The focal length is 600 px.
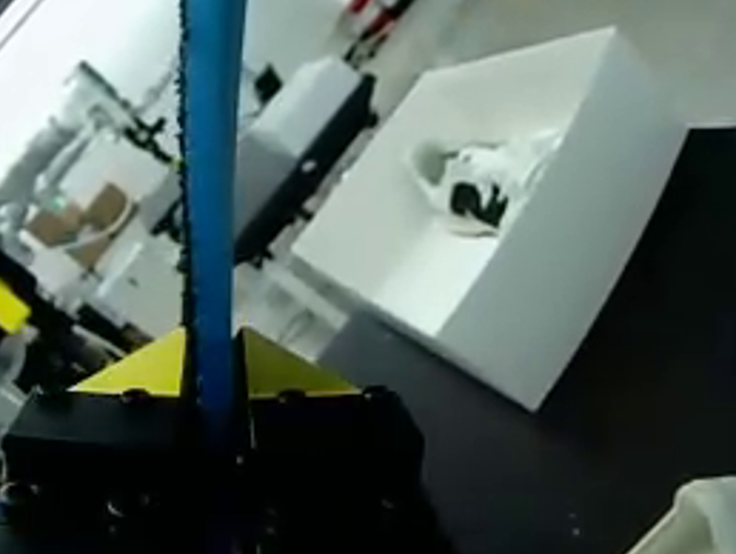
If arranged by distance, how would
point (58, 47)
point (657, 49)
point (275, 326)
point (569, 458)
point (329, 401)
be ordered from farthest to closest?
point (58, 47) → point (275, 326) → point (657, 49) → point (569, 458) → point (329, 401)

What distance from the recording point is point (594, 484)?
41.4 centimetres

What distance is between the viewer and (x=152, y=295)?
12.543 feet

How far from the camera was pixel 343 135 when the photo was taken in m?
1.696

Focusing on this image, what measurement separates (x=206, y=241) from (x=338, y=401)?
3.3 centimetres

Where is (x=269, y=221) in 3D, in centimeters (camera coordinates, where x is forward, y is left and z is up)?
(163.0, 26.8, 15.2)

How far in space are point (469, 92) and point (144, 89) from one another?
4.142m

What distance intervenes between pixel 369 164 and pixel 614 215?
368 mm

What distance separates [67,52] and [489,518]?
4630 millimetres

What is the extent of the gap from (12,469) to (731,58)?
2.037 meters

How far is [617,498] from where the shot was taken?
390mm

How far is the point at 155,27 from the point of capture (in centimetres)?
415.8

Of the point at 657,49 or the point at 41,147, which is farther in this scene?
the point at 657,49

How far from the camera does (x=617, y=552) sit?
0.361 metres

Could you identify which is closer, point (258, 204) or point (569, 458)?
point (569, 458)

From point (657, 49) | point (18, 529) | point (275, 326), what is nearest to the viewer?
point (18, 529)

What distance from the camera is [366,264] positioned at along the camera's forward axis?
0.798 meters

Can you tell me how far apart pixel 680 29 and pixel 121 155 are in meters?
3.745

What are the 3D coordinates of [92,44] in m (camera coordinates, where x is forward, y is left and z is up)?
(4.019, 2.088, 1.743)

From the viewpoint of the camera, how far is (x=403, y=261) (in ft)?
2.677

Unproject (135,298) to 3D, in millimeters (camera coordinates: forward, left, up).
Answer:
(3774, 1498, -178)

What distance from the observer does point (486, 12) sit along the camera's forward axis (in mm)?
3475
